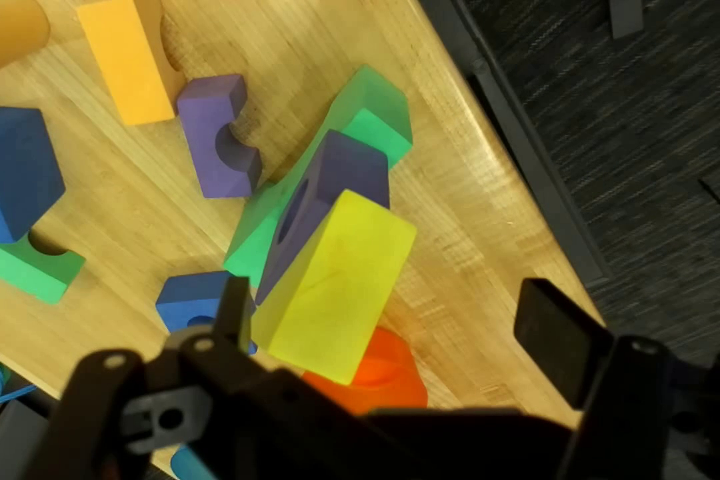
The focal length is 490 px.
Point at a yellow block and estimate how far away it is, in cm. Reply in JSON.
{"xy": [315, 319], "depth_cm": 19.5}
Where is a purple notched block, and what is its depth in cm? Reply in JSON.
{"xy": [211, 101], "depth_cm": 31.0}
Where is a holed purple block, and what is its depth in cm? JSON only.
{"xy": [348, 167], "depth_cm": 24.2}
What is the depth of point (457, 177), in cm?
36.2
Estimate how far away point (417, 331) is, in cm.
46.2
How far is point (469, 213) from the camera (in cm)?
37.8
